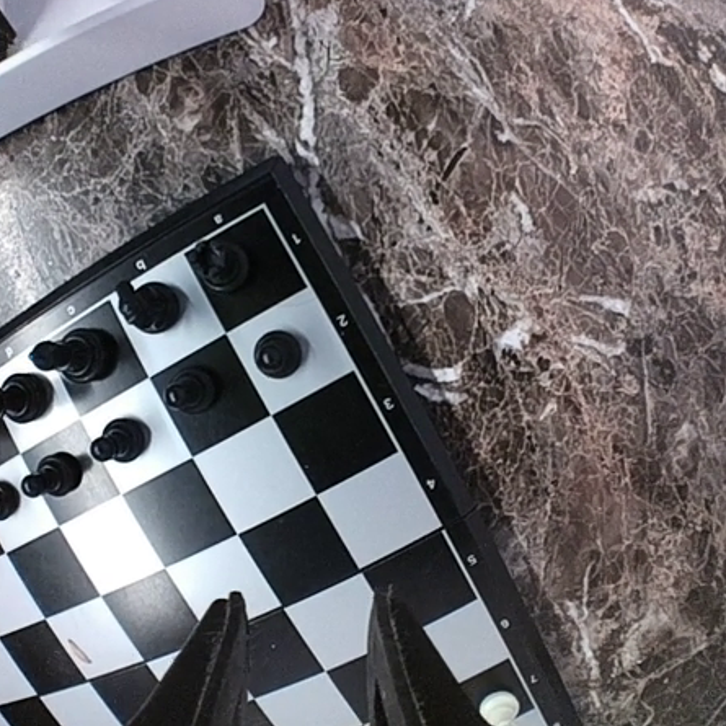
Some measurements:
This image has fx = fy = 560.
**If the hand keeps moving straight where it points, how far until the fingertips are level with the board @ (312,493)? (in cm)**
8.3 cm in the pointing direction.

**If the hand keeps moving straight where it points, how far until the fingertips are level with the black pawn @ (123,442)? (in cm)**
8.6 cm in the pointing direction.

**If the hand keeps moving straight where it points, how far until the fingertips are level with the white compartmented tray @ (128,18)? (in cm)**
13.8 cm in the pointing direction.

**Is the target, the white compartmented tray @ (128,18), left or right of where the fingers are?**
For the white compartmented tray @ (128,18), it's left.

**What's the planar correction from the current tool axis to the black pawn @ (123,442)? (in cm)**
Move 6.3 cm left and 2.3 cm down.

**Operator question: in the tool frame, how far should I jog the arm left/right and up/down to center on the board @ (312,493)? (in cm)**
The gripper should go 0.1 cm right and 4.1 cm down.

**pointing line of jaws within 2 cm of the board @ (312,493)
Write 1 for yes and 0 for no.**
0

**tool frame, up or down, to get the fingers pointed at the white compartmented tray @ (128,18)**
You'd move up.

